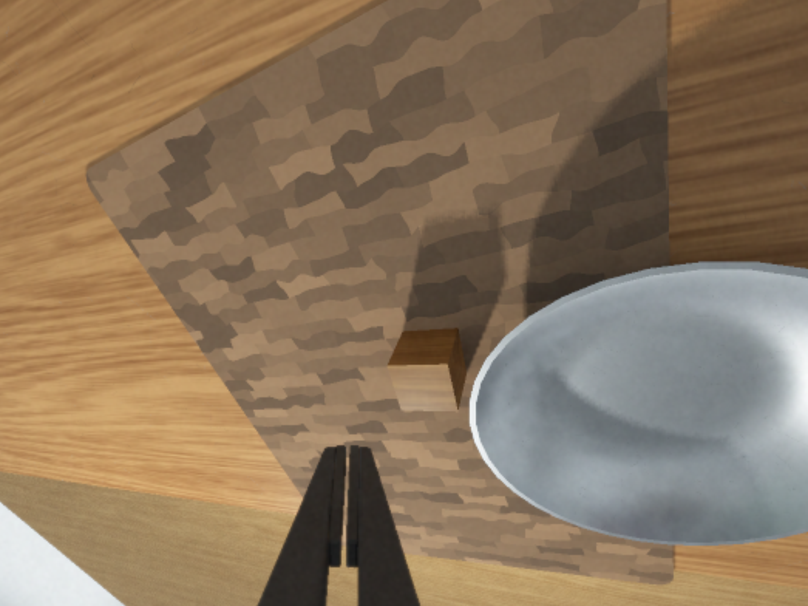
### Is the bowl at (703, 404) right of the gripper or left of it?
right

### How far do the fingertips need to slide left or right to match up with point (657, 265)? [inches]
Estimate: 5in right.

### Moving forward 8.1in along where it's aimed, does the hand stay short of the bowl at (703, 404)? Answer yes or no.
no

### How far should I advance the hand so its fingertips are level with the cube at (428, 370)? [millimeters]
116mm in the pointing direction.

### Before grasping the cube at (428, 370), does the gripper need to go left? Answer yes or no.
no

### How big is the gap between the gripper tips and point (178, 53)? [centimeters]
Around 21cm to point (178, 53).

